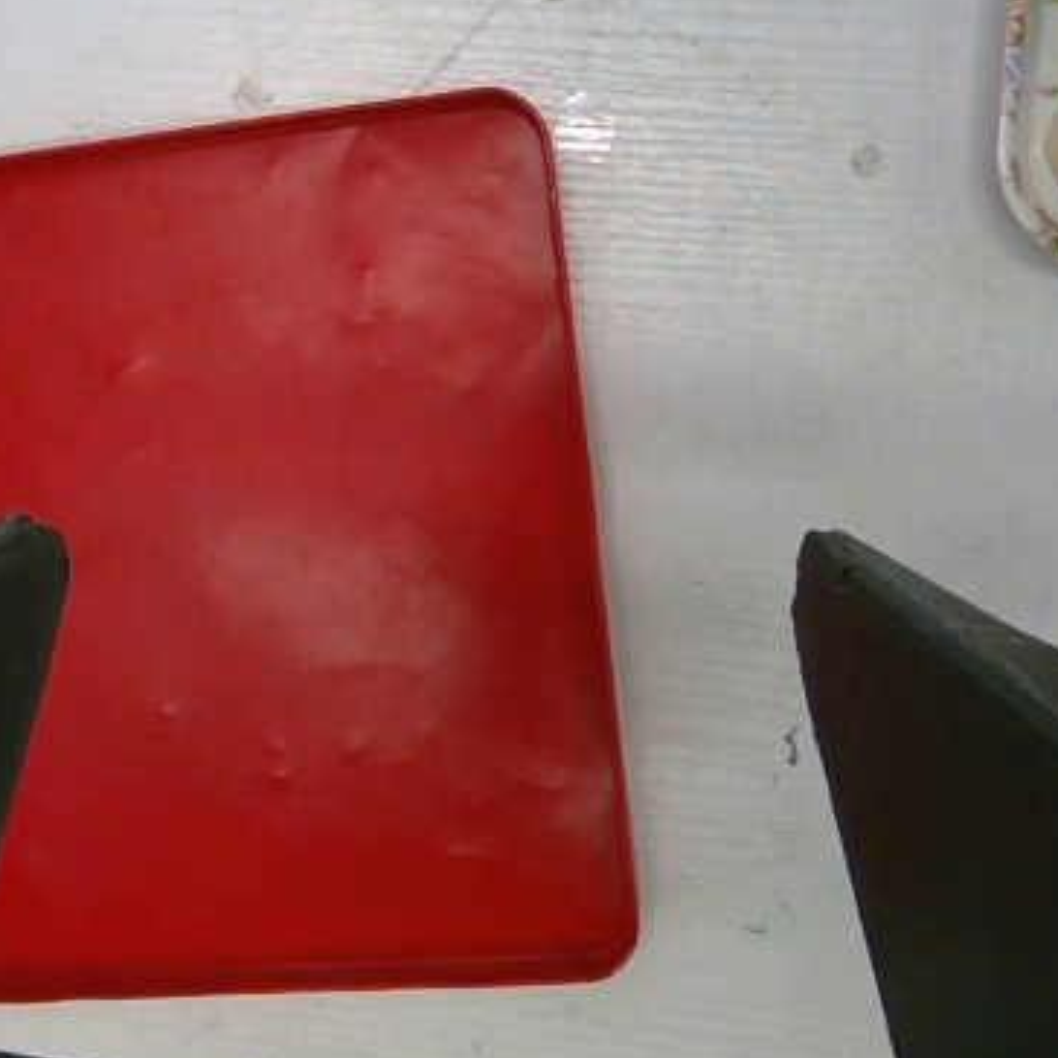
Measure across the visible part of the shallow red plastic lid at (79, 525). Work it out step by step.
True span ~ 20.5 cm
Opposite edges: (33, 156), (139, 992)
Span in pixels = sqrt((139 - 33)**2 + (992 - 156)**2) = 843 px
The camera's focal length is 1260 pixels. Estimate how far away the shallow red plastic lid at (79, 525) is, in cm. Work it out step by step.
Distance = focal length * true span / span in pixels = 1260 * 20.5 / 843 = 30.6 cm
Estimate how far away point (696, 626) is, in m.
0.285
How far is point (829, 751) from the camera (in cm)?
13.4
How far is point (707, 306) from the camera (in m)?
0.278
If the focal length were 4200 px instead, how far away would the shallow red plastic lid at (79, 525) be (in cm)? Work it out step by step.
Distance = focal length * true span / span in pixels = 4200 * 20.5 / 843 = 102.1 cm
